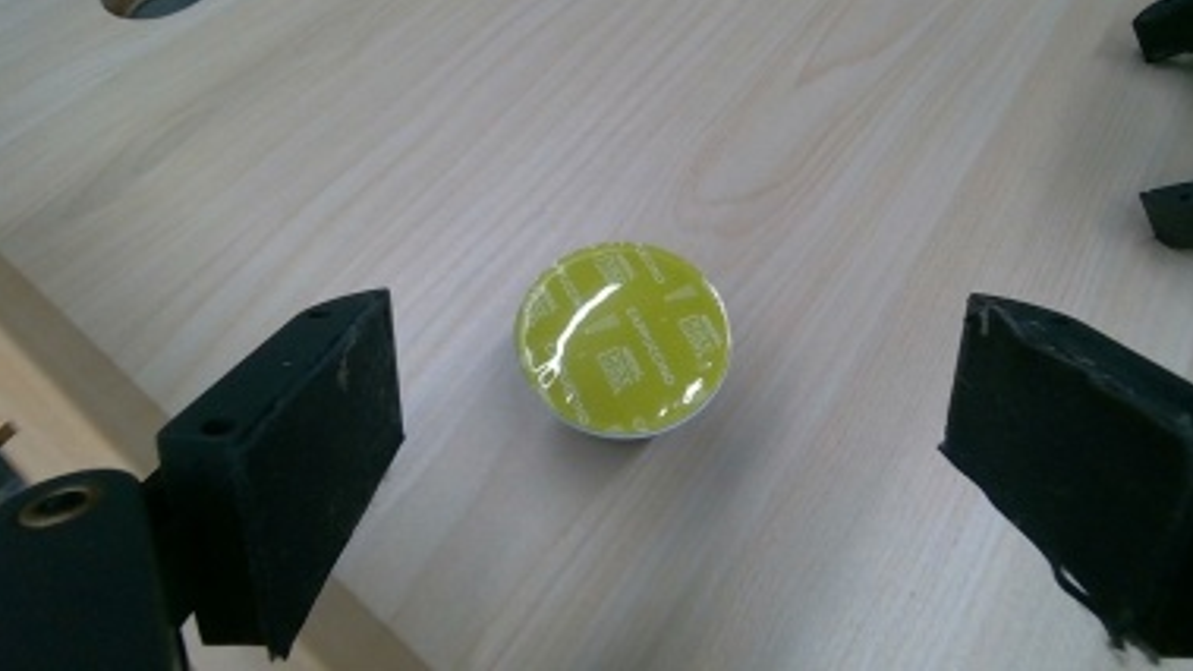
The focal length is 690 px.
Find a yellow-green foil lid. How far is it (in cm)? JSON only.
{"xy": [624, 338], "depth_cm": 16.8}
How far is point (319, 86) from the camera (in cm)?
26.6
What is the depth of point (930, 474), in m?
0.19
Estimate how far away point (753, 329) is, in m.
0.21
